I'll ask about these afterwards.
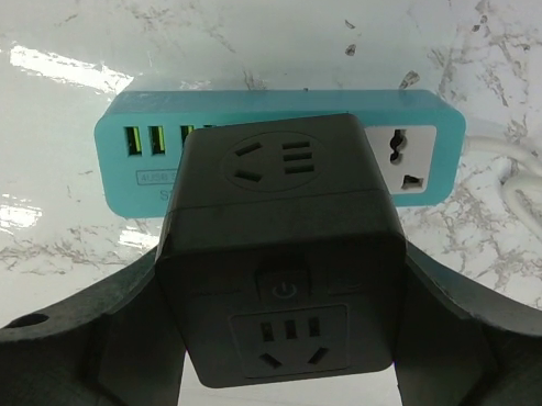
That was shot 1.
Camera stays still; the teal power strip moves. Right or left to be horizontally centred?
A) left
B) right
B
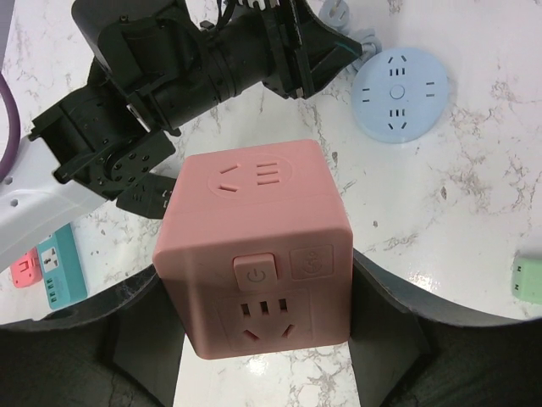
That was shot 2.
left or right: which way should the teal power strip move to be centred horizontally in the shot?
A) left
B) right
B
